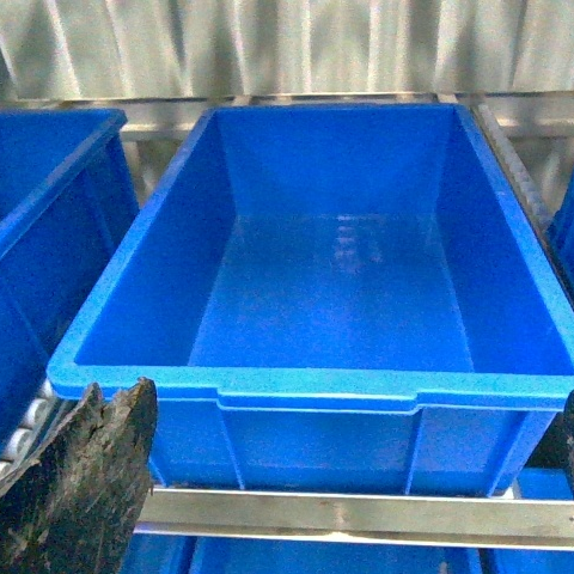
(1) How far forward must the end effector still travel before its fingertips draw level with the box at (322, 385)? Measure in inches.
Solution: About 5.7 inches
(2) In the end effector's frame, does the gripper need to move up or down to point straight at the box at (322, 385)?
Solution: Down
